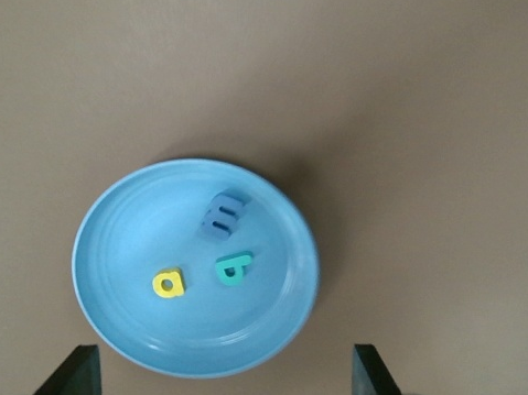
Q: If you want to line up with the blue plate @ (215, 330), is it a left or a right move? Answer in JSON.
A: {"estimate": "left"}
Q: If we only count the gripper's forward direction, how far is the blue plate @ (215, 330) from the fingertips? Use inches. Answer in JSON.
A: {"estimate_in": 8.4}
